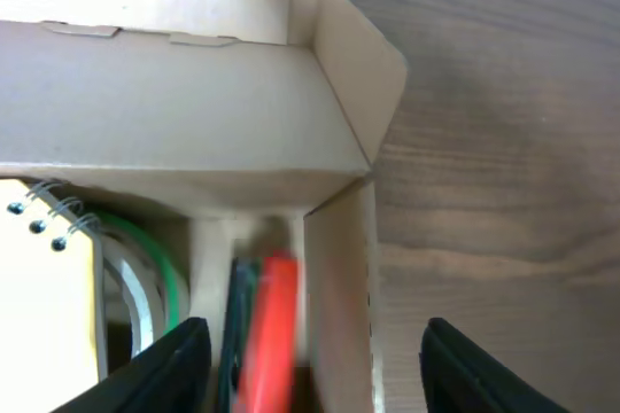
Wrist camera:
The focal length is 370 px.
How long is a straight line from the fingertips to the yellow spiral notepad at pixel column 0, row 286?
My estimate: 91 millimetres.

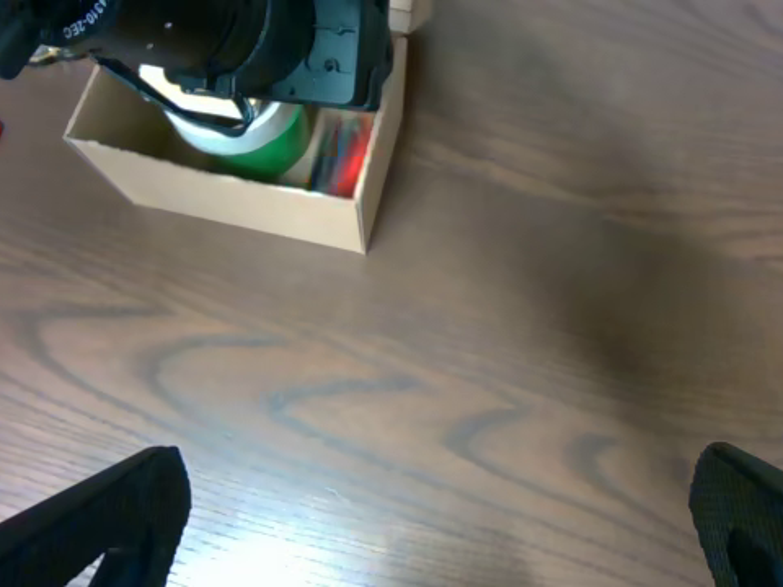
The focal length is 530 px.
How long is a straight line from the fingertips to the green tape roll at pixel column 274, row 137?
My estimate: 345 millimetres.

